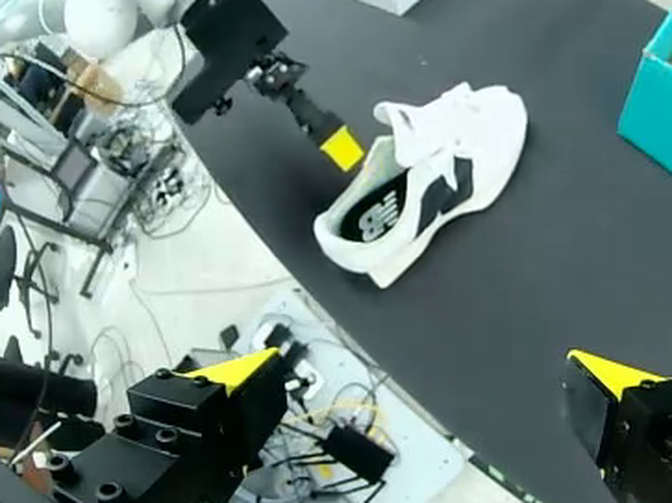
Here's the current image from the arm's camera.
| the surface at (547, 494) depth (from camera) | 32.8 centimetres. |
| farthest of the surface at (554, 178) and the surface at (434, 49) | The surface at (434, 49). |
| which farther the surface at (326, 265) or the surface at (469, 254) | The surface at (326, 265). |
| camera range to the surface at (410, 415) | 104.5 centimetres. |
| the surface at (210, 241) range from camera | 164.6 centimetres. |
